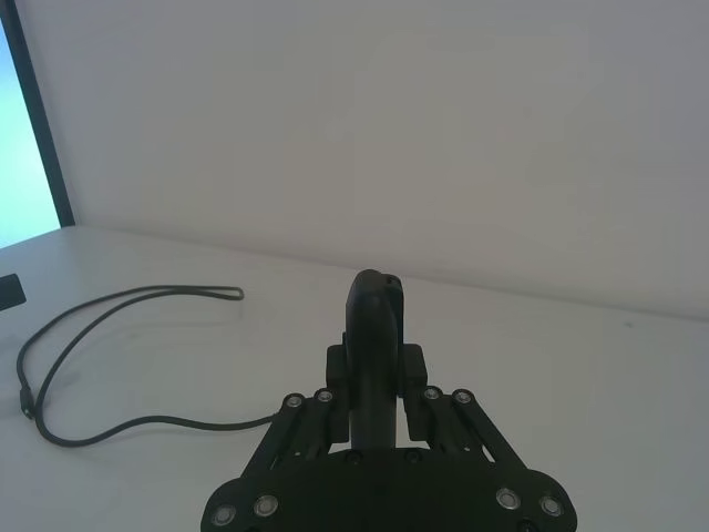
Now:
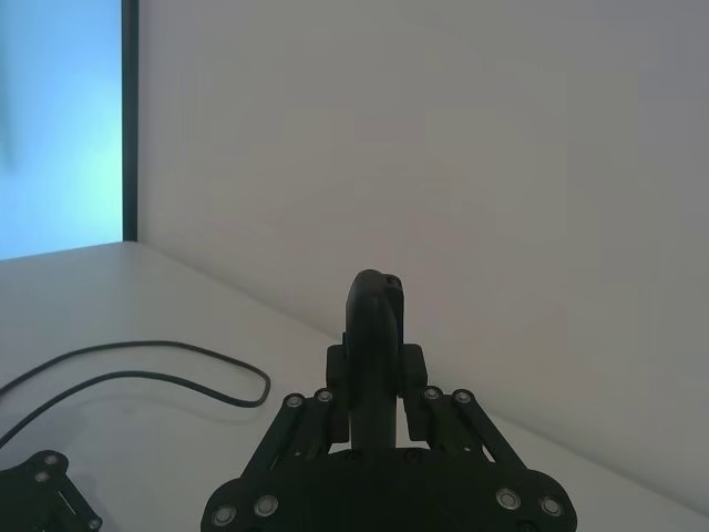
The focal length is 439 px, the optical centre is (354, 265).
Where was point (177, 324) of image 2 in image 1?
[145, 275]
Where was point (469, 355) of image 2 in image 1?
[386, 239]
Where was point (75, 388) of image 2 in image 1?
[83, 331]
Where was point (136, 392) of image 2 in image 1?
[134, 324]
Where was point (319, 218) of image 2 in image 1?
[242, 160]
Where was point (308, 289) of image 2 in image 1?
[248, 224]
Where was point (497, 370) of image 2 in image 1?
[410, 244]
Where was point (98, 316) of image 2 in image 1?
[73, 284]
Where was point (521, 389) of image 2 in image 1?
[429, 254]
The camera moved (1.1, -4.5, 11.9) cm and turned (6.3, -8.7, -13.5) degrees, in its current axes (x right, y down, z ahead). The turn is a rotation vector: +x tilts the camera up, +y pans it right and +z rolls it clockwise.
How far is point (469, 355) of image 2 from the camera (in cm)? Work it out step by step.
Match in image 1: (386, 239)
Lens distortion: small
Without the rotation = (386, 239) rotated by (-6.3, 8.7, 13.5) degrees = (453, 303)
Parallax in y = 303 - 355 = -52 px
Pixels from centre = 303 - 265 = 38 px
Depth = (focal length × move down - pixels from centre × move ahead) / parallax = (439 × (-4.5) - 38 × 11.9) / (-52) = (-1975.5 - 452.2) / (-52) = -2427.7 / (-52) = 46.7 cm
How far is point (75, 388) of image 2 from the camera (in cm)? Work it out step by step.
Match in image 1: (83, 331)
Lens distortion: small
Without the rotation = (83, 331) rotated by (-6.3, 8.7, 13.5) degrees = (152, 320)
Parallax in x = 152 - 75 = 77 px
Pixels from centre = 152 - 354 = -202 px
Depth = (focal length × move right - pixels from centre × move ahead) / parallax = (439 × 1.1 - (-202) × 11.9) / 77 = (482.9 - (-2403.8)) / 77 = 2886.7 / 77 = 37.5 cm
